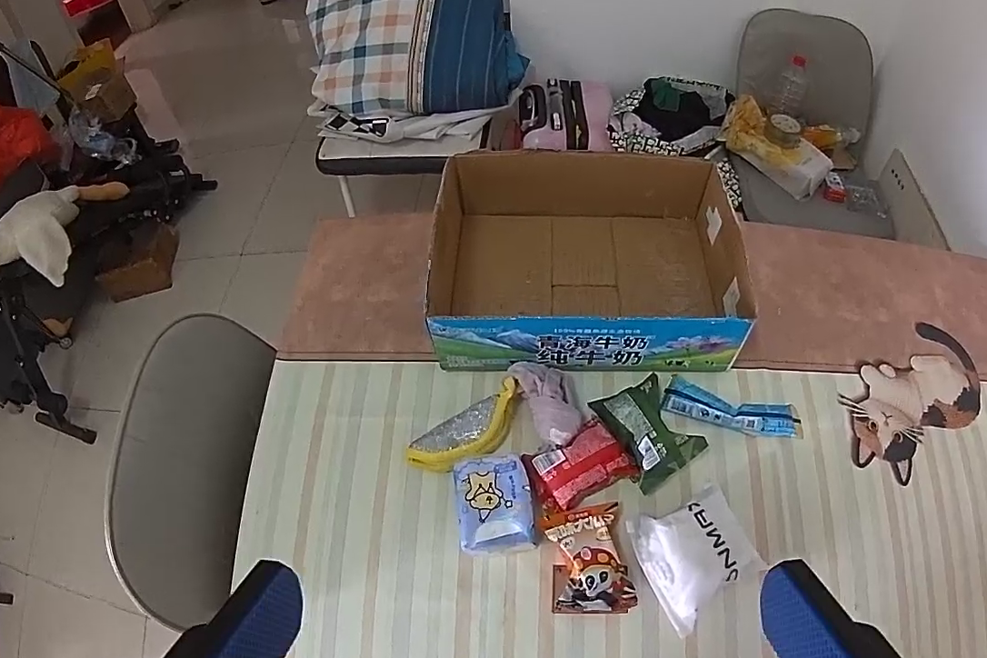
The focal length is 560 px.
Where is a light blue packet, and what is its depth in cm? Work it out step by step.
Location: (493, 501)
Opposite edges: (488, 456), (501, 551)
Size in the image = √((501 - 488)² + (551 - 456)²) = 96 px
Physical size ≈ 9.4 cm
Distance from the camera = focal length × physical size / size in the image = 560 × 9.4 / 96 = 54.8 cm
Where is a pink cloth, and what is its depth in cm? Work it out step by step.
Location: (550, 401)
Opposite edges: (529, 361), (572, 439)
Size in the image = √((572 - 529)² + (439 - 361)²) = 89 px
Physical size ≈ 9.4 cm
Distance from the camera = focal length × physical size / size in the image = 560 × 9.4 / 89 = 59.1 cm
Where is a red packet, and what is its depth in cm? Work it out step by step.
Location: (579, 464)
Opposite edges: (536, 492), (622, 445)
Size in the image = √((622 - 536)² + (492 - 445)²) = 98 px
Physical size ≈ 9.7 cm
Distance from the camera = focal length × physical size / size in the image = 560 × 9.7 / 98 = 55.4 cm
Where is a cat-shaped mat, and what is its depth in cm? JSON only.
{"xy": [913, 401], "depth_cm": 60.8}
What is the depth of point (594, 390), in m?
0.611
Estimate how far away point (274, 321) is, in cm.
158.0
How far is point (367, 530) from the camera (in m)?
0.546
